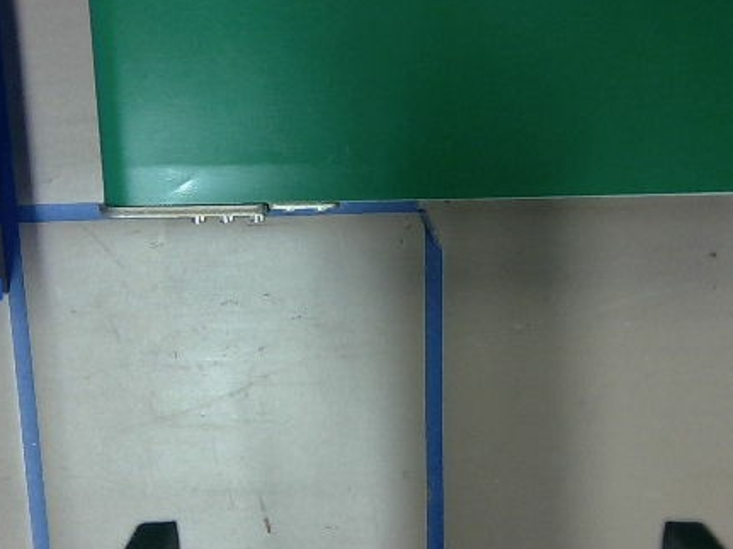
[INFO] nearest pick (pixel column 659, row 384, pixel column 573, row 39): Pixel column 573, row 39.
[INFO] viewer distance to pixel column 645, row 38: 36.5 cm.
[INFO] camera-to-pixel column 524, row 500 distance: 48.3 cm.
[INFO] farther item, pixel column 480, row 89 vs pixel column 659, row 211: Pixel column 659, row 211.
[INFO] pixel column 480, row 89 to pixel column 147, row 327 dist: 23.5 cm.
[INFO] direct distance pixel column 645, row 38–pixel column 659, row 211: 11.8 cm.
[INFO] straight-line distance pixel column 659, row 384 to pixel column 524, row 500: 10.6 cm.
